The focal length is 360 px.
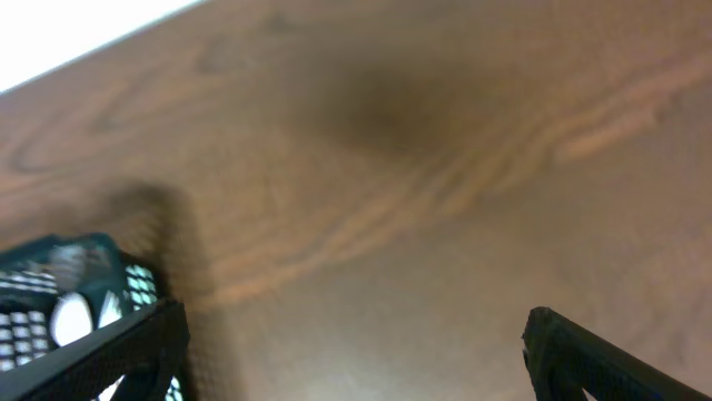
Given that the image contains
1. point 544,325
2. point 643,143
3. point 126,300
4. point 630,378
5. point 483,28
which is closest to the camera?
point 630,378

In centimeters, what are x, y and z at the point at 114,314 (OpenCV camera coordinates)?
(-22.6, 10.9, 33.8)

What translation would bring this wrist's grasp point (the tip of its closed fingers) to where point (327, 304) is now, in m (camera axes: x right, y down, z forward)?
(-0.022, 0.060, 0.230)

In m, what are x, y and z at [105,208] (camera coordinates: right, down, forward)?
(-0.261, 0.011, 0.378)

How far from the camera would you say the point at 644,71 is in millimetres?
334

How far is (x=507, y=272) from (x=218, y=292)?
0.865 ft

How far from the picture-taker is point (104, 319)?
1.112 feet

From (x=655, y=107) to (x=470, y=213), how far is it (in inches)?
7.68

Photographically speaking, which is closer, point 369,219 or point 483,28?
point 369,219

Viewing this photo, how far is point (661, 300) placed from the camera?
0.290m

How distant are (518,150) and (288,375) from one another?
0.952ft

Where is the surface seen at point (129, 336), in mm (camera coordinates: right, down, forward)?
(-47, 29, 75)

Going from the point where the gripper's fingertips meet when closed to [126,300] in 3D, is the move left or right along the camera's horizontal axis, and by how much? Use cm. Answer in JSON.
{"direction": "left", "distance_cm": 17.1}

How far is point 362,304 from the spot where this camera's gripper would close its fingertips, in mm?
234

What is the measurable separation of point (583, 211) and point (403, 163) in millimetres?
163

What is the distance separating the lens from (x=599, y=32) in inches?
13.73

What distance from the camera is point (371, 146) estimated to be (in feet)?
1.160

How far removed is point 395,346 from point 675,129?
0.314m

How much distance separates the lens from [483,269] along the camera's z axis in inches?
12.36

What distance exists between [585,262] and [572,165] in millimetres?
86

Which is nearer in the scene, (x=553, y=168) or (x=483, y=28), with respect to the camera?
(x=553, y=168)

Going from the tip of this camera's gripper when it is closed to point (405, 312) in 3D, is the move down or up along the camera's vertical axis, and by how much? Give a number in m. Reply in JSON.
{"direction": "down", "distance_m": 0.064}

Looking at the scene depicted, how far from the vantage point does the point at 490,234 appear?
0.320 m

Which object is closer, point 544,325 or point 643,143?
point 544,325

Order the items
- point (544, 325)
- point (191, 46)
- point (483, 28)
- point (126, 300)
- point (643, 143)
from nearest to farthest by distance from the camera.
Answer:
point (544, 325)
point (126, 300)
point (643, 143)
point (483, 28)
point (191, 46)

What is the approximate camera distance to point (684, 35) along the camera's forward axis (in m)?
0.337

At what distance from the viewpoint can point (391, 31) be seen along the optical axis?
0.380 m
